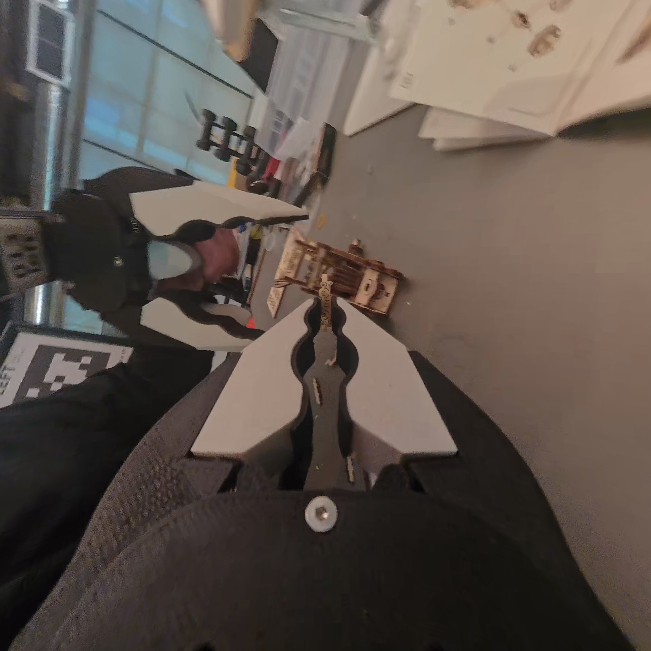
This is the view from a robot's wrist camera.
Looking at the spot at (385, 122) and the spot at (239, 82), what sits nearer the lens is the spot at (385, 122).
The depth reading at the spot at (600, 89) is 11 cm.
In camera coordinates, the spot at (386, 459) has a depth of 7 cm.
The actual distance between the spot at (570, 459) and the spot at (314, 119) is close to 59 cm.
